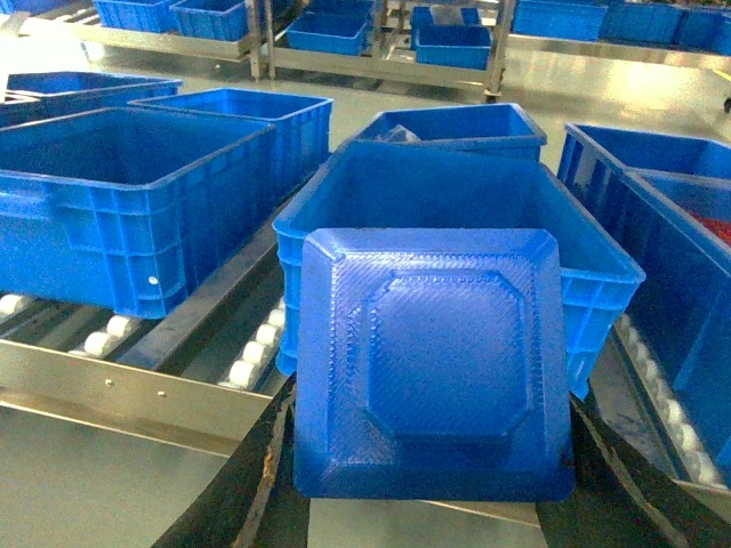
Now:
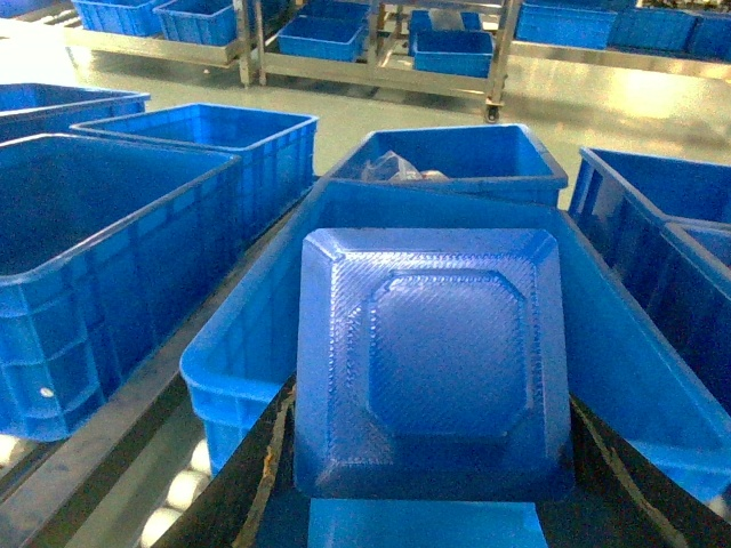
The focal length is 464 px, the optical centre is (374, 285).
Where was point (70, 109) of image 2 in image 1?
[117, 90]
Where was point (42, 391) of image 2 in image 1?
[150, 279]
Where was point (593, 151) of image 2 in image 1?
[577, 126]
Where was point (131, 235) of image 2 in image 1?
[206, 171]
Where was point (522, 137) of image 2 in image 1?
[513, 113]
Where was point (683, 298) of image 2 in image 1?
[637, 227]
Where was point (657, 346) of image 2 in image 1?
[599, 233]
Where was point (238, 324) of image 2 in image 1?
[302, 216]
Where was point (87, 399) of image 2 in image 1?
[177, 291]
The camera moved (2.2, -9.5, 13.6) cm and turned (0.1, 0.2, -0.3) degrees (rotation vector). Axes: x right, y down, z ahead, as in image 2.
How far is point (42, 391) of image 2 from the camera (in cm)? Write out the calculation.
In image 1: (150, 279)
Lens distortion: small
Corrected for the turn = (150, 279) rotated by (-0.1, -0.2, 0.3) degrees = (148, 279)
Shift in y = 279 - 391 = -112 px
Pixels from centre = 279 - 285 = -6 px
Depth = (focal length * move down - pixels from centre * move ahead) / shift = (464 * (-9.5) - (-6) * 13.6) / (-112) = (-4408 - (-81.6)) / (-112) = -4326.4 / (-112) = 38.6 cm
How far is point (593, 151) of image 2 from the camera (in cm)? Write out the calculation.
In image 1: (577, 126)
Lens distortion: small
Corrected for the turn = (577, 126) rotated by (-0.1, -0.2, 0.3) degrees = (576, 128)
Shift in y = 128 - 151 = -23 px
Pixels from centre = 128 - 285 = -157 px
Depth = (focal length * move down - pixels from centre * move ahead) / shift = (464 * (-9.5) - (-157) * 13.6) / (-23) = (-4408 - (-2135.2)) / (-23) = -2272.8 / (-23) = 98.8 cm
